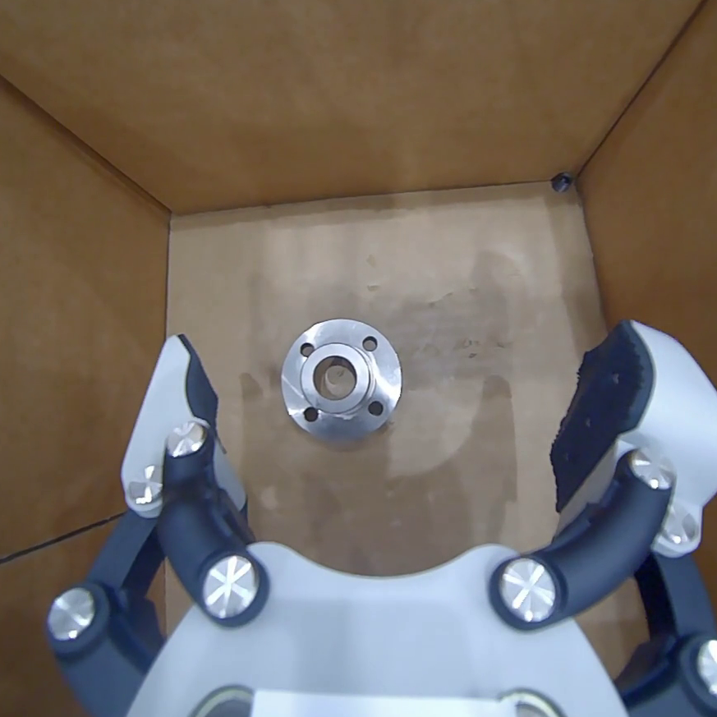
[request] How far is the round metal flange at 341,373 from me, looking through this camera?
[reply] about 190mm
[request] What would you say the width of the round metal flange at 341,373 is?
[reply] about 56mm
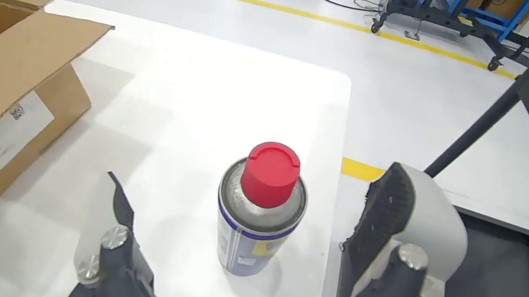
[request] How far is the red cap from me, looking through this camera?
[reply] about 148mm
[request] What would you say the width of the red cap is?
[reply] about 32mm
